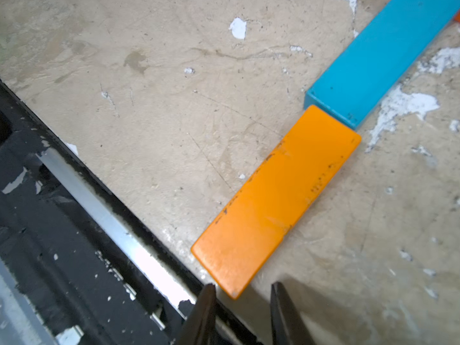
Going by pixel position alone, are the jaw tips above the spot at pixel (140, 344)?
Yes.
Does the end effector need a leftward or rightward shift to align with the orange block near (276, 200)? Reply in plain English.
Right!
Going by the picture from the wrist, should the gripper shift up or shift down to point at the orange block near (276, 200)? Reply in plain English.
It has to go up to point at the orange block near (276, 200).
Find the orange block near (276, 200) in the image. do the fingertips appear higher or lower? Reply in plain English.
In the image, the fingertips appear lower than the orange block near (276, 200).
